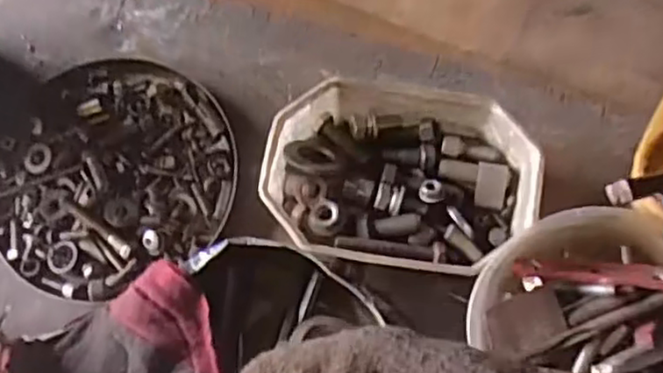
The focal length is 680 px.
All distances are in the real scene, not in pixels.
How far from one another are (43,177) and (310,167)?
0.652 ft

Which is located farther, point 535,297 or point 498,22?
point 498,22

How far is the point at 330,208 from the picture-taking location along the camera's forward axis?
18.11 inches

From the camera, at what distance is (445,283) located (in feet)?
1.606

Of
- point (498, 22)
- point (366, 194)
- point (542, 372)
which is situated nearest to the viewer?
point (542, 372)

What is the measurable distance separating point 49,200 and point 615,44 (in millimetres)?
990

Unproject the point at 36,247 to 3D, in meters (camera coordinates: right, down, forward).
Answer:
(-0.211, 0.044, 0.484)

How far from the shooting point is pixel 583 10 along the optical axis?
1.162 meters

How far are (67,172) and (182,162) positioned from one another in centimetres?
8.4

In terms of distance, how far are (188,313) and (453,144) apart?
217mm

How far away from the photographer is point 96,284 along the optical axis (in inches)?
18.70

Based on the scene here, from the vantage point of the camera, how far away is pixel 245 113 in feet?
1.771

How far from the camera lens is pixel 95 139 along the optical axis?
1.644 ft

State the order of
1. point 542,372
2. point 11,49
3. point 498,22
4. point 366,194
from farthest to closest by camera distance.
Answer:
point 498,22, point 11,49, point 366,194, point 542,372

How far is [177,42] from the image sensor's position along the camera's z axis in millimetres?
540

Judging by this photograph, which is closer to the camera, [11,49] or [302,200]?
[302,200]

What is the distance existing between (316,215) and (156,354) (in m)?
0.135

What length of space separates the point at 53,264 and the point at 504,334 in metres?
0.314

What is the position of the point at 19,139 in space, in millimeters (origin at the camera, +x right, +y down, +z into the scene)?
(-234, -35, 508)

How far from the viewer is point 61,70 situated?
0.521m

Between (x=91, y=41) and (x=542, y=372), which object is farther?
(x=91, y=41)

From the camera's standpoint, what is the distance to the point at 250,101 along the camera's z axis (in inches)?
21.28

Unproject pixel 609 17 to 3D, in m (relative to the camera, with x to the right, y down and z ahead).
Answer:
(0.471, -0.287, 1.146)
